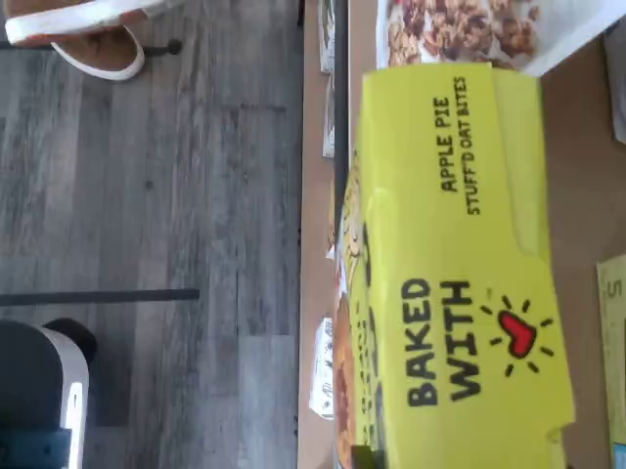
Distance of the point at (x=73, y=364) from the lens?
~69.6 centimetres
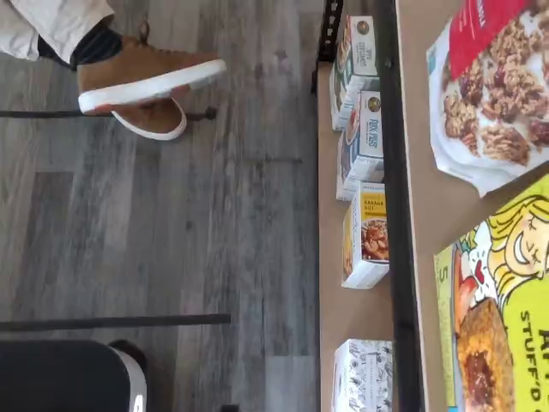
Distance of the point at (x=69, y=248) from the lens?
~108.0 centimetres
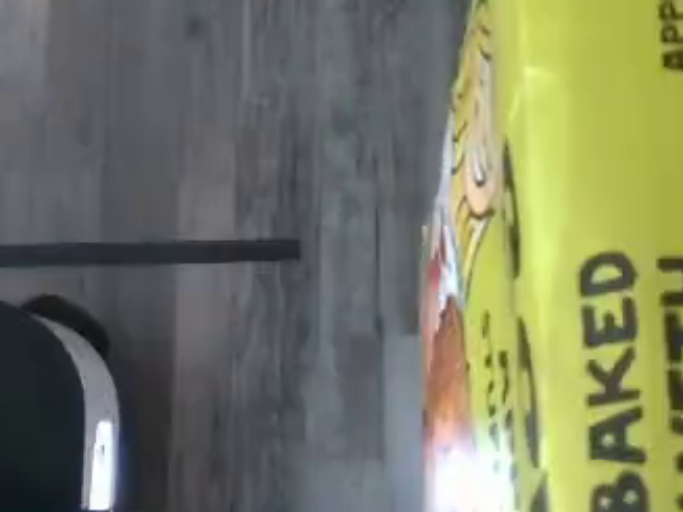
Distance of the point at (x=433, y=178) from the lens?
~107.4 centimetres
